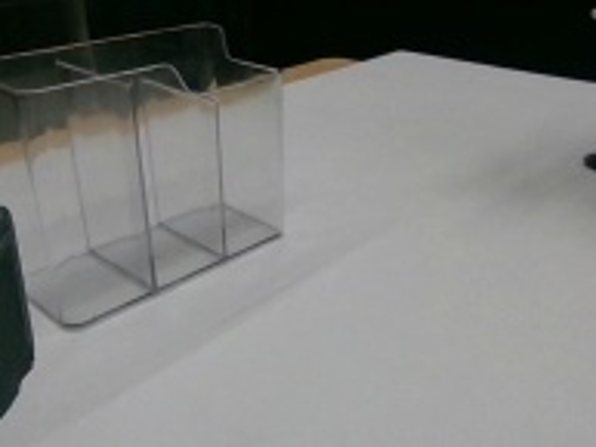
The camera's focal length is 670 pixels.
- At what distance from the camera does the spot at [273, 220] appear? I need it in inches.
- Roughly 13.6 in.
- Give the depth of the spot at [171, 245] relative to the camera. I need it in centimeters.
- Approximately 30.3 cm.
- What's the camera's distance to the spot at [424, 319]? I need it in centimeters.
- The spot at [424, 319] sits about 28.6 cm away.
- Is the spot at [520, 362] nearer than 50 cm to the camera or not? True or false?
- true
